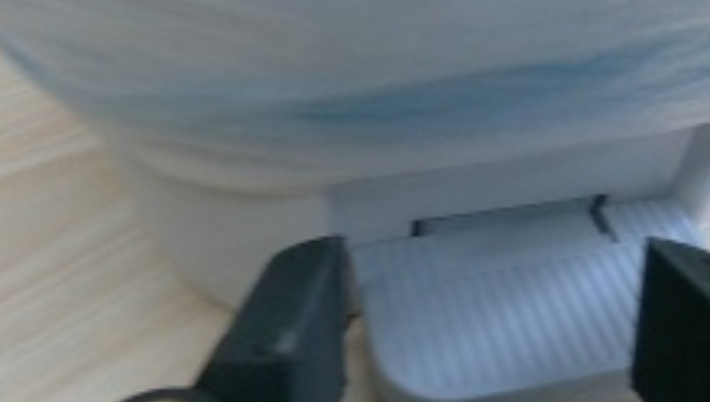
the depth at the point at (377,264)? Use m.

About 0.133m

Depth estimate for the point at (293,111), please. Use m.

About 0.094m

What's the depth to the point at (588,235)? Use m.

About 0.136m

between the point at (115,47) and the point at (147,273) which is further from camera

The point at (147,273)

